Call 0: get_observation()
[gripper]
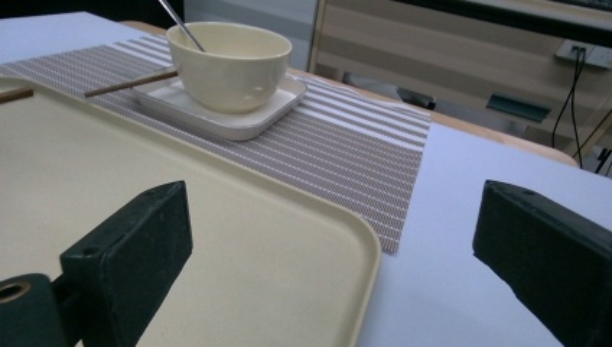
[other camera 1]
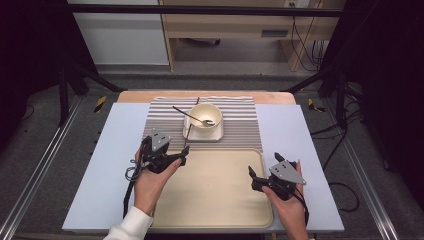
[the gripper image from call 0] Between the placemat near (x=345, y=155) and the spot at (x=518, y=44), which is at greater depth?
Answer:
the spot at (x=518, y=44)
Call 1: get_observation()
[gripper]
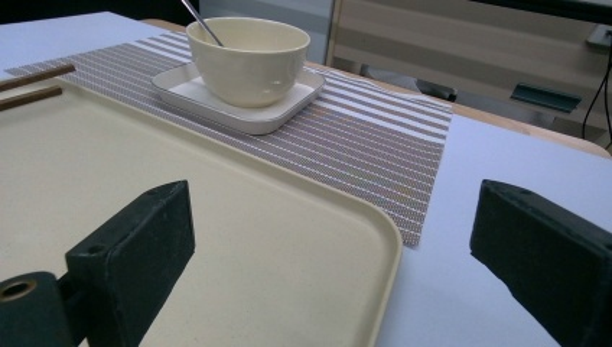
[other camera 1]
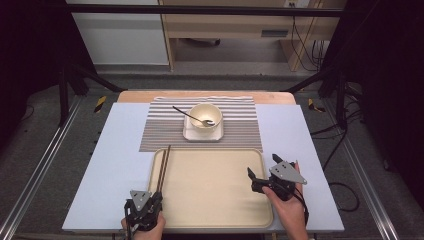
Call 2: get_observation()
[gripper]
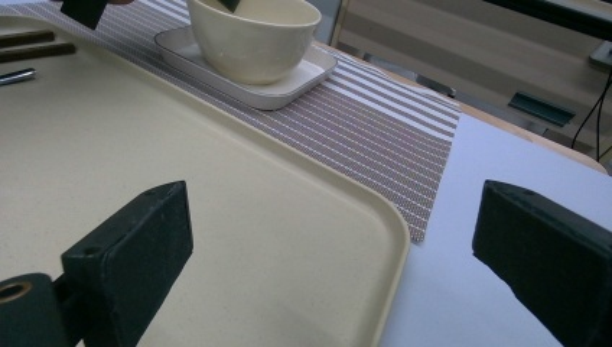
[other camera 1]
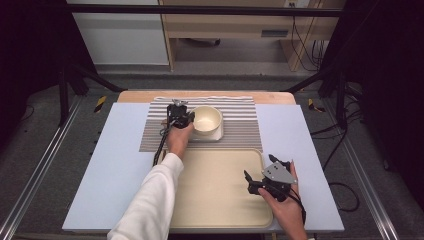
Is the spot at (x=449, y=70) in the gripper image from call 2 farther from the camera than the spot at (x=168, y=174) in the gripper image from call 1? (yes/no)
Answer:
yes
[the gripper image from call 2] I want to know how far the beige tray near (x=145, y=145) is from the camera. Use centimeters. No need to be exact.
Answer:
20 centimetres
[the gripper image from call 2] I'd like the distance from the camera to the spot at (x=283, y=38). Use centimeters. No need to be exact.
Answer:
26 centimetres
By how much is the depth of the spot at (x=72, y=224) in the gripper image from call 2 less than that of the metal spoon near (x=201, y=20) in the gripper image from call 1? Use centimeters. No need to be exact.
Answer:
17 centimetres
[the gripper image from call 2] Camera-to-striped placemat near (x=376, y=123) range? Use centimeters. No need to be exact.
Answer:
30 centimetres
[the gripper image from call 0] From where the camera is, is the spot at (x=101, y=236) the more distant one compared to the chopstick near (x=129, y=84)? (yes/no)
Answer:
no
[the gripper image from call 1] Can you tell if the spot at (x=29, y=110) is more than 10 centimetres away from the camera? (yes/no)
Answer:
yes
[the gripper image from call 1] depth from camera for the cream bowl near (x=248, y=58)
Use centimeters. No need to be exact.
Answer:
27 centimetres
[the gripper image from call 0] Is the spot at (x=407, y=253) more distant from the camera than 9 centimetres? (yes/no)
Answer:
yes
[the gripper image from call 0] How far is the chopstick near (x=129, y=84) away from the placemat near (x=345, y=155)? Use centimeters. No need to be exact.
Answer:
22 centimetres
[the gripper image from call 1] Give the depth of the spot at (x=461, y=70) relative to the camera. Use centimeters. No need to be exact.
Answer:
126 centimetres
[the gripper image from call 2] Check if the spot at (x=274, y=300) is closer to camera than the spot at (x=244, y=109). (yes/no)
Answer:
yes
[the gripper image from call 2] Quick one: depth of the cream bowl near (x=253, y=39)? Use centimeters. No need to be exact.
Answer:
26 centimetres
